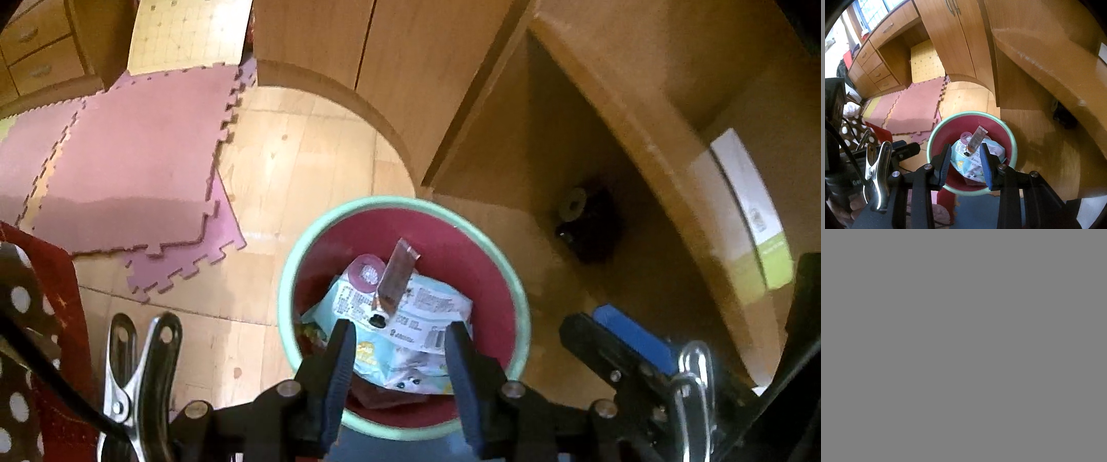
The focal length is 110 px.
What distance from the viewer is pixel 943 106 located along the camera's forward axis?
2.431 feet

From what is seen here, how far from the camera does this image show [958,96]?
2.478 ft

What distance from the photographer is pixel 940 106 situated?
0.75 m

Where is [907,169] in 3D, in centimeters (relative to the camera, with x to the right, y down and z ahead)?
(-35.6, 31.2, 53.6)

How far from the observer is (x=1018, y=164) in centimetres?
32.1

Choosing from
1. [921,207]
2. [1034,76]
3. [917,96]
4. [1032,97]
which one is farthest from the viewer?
[917,96]

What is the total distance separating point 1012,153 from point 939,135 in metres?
0.22

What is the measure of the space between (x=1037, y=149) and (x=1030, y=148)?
29 mm

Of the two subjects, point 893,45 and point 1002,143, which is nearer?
point 1002,143

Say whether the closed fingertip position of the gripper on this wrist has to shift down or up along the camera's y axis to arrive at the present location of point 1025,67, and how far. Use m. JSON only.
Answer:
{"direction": "up", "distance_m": 0.096}

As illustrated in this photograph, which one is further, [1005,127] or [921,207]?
[1005,127]

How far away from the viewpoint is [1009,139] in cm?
26.1

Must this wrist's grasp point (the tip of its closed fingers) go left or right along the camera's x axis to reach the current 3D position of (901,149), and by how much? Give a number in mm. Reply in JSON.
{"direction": "left", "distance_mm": 86}

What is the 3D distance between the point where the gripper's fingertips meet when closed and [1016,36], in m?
0.21

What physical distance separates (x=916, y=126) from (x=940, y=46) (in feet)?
1.85

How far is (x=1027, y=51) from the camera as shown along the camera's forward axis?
9.9cm

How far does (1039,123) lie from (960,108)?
46.9cm

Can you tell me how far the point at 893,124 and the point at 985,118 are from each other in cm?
85.0

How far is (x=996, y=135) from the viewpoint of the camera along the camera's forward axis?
343 millimetres

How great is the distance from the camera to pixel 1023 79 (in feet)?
0.99

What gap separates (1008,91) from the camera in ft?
1.20

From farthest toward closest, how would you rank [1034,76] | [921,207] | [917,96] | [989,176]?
[917,96] > [1034,76] > [989,176] > [921,207]

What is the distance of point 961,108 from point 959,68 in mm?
276

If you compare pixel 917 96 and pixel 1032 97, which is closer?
pixel 1032 97

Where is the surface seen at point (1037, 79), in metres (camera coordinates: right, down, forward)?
(0.077, -0.042, 0.092)

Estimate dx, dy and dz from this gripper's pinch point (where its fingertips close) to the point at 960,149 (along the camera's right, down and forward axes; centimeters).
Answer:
(-2.0, 6.9, 22.7)

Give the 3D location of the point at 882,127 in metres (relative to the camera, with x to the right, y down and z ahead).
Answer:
(-0.826, 0.090, 0.838)
